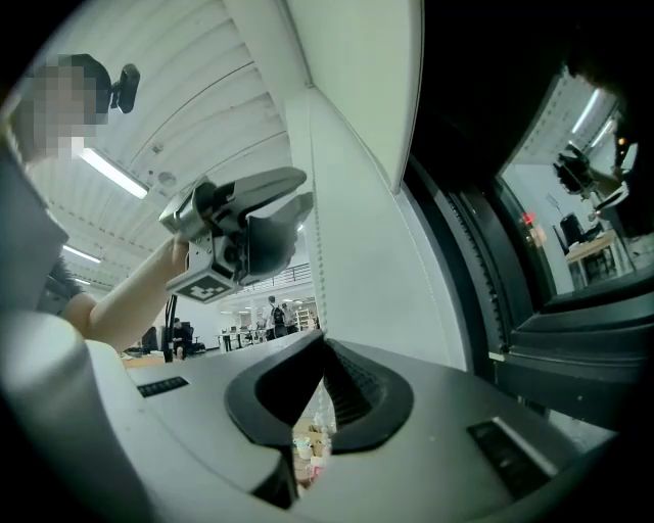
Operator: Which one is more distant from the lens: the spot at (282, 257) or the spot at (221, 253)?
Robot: spot at (282, 257)
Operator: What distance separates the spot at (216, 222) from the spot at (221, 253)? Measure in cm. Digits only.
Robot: 4.0
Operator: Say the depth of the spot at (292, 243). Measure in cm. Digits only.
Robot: 17.9
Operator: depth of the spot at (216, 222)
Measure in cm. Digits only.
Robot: 13.6
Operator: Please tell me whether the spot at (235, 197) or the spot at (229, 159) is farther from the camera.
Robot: spot at (229, 159)
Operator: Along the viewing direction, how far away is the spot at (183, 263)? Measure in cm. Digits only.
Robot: 12.7
